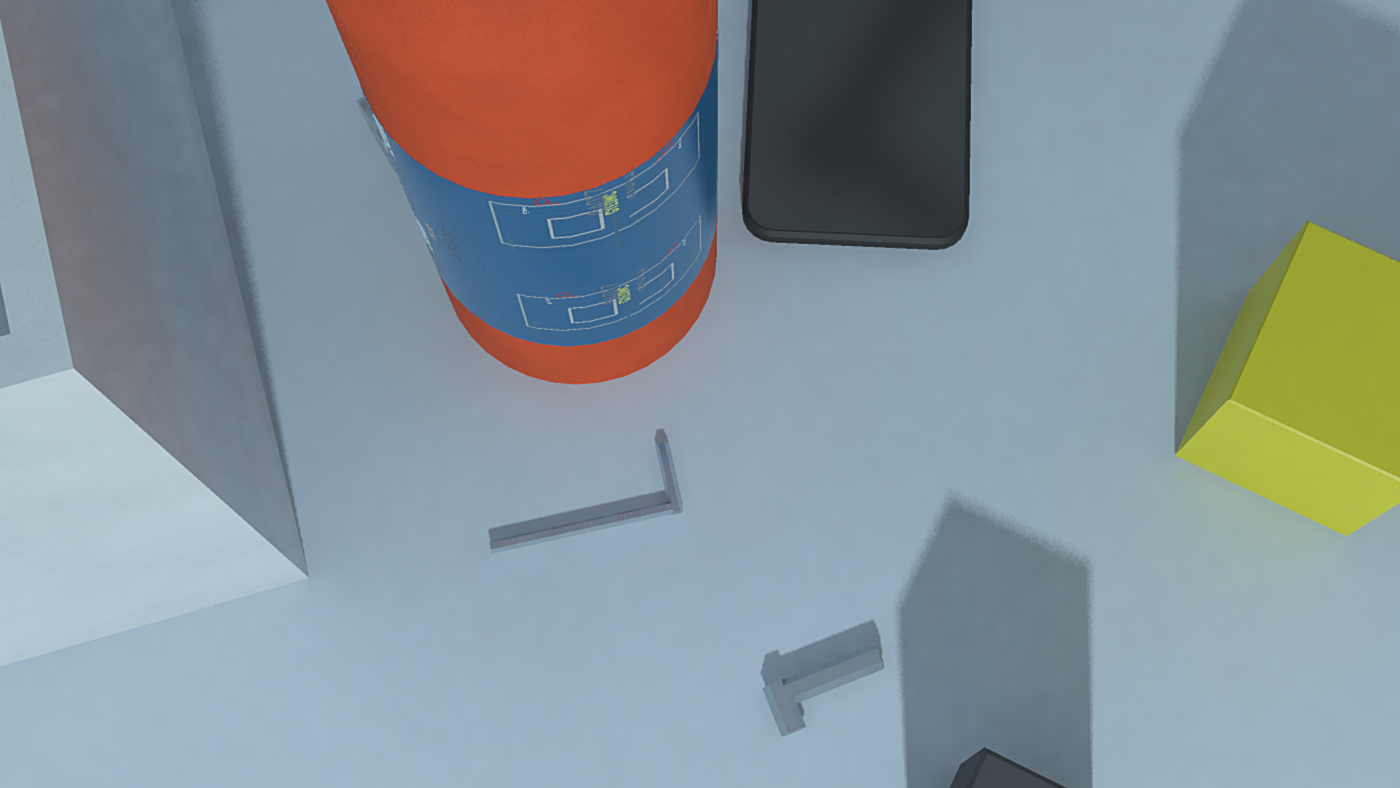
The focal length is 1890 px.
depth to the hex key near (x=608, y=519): 57.6 centimetres
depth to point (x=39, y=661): 56.9 centimetres
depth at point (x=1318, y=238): 53.7 centimetres
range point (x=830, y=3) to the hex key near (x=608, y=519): 18.6 centimetres
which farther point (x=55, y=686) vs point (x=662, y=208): point (x=55, y=686)
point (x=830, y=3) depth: 61.9 centimetres
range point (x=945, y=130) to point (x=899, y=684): 17.7 centimetres
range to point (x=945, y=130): 60.6 centimetres
